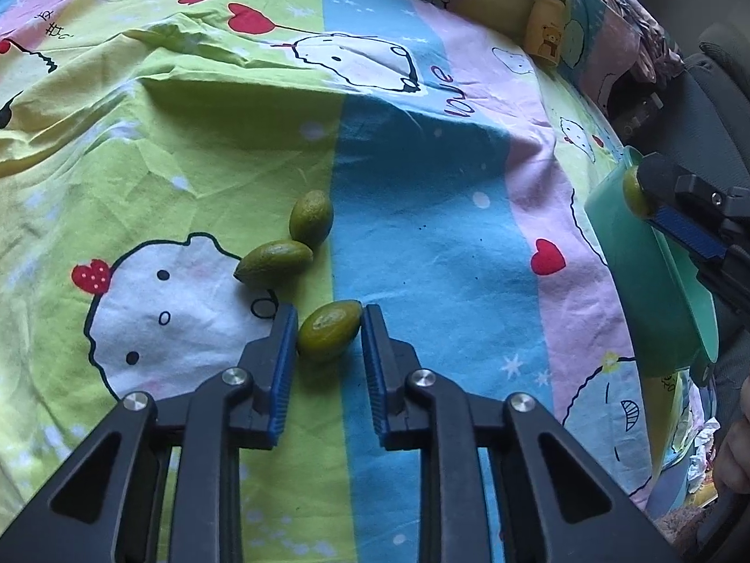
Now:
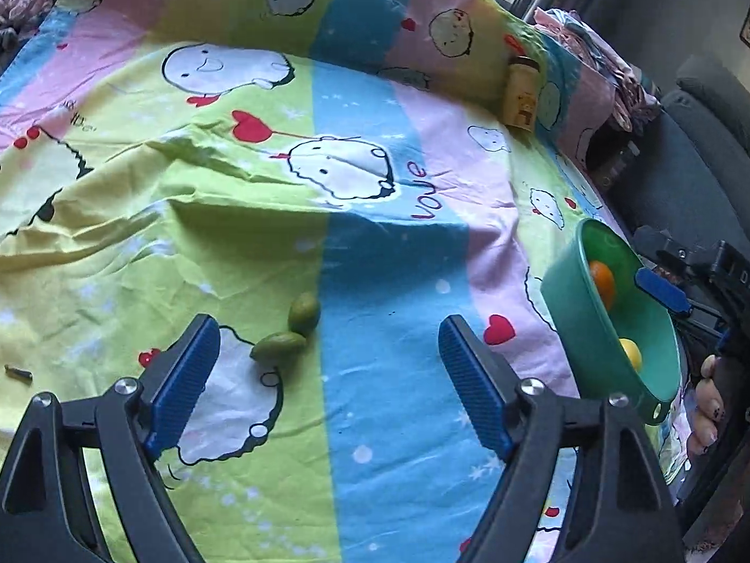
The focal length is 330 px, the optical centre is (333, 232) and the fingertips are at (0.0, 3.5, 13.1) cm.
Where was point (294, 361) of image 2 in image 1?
[295, 284]
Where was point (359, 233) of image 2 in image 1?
[383, 122]
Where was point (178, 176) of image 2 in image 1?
[157, 61]
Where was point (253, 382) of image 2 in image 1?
[240, 312]
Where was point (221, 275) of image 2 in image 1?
[201, 167]
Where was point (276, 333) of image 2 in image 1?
[272, 243]
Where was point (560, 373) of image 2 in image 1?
[613, 317]
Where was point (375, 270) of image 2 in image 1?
[402, 171]
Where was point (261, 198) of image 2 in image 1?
[258, 76]
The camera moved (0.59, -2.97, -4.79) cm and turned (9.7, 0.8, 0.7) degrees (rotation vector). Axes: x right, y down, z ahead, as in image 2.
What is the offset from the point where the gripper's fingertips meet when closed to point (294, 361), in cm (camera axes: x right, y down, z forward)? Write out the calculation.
Same point in image 1: (295, 284)
Lens distortion: too large to triangulate
Depth ≈ 17.8 cm
Right of the camera ≈ -2.3 cm
Down from the camera ≈ 7.4 cm
Offset = (right, down, depth) − fingertips = (-2.3, 7.4, 17.8) − (0.0, 3.5, 13.1) = (-2.3, 3.9, 4.7) cm
Is that point where the fingertips would close? no
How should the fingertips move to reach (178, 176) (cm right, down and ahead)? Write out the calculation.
Same point in image 1: (157, 61)
Lens distortion: too large to triangulate
Depth ≈ 20.8 cm
Right of the camera ≈ -10.7 cm
Down from the camera ≈ -3.9 cm
Offset = (right, down, depth) − fingertips = (-10.7, -3.9, 20.8) − (0.0, 3.5, 13.1) = (-10.7, -7.4, 7.7) cm
Is that point where the fingertips would close? no
